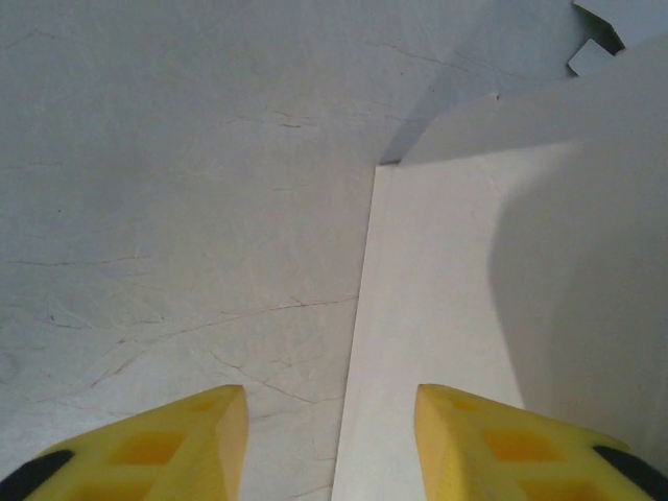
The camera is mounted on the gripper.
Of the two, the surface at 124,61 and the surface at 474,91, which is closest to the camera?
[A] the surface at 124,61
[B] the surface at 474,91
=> [A]
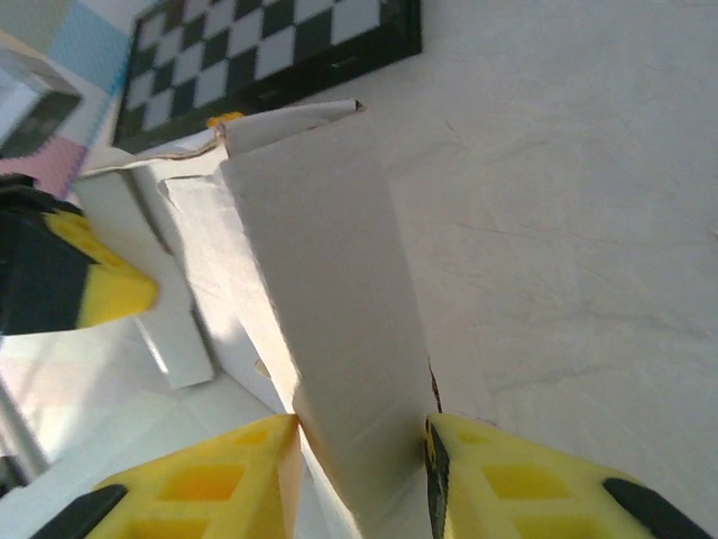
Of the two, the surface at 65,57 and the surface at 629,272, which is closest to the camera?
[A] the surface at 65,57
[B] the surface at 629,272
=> [B]
